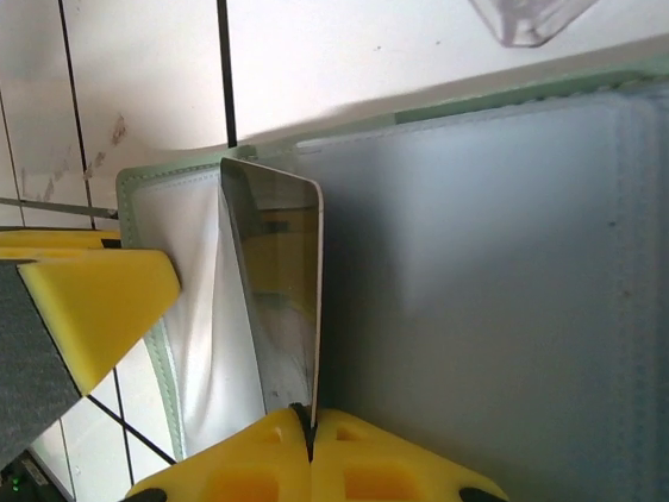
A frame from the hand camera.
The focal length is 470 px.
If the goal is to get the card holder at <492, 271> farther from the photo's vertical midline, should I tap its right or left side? left
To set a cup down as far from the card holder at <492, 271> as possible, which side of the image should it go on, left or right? left
